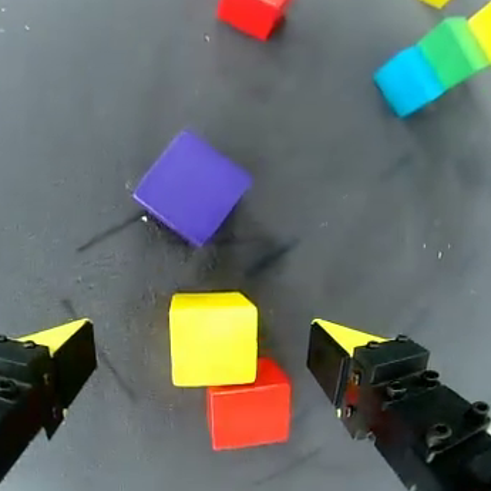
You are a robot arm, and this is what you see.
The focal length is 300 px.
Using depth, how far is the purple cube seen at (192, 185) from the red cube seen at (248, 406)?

8.2 cm

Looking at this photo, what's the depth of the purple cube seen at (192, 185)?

9.9 cm

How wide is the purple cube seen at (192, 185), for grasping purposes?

3.0 cm

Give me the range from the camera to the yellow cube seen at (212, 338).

9.4 cm

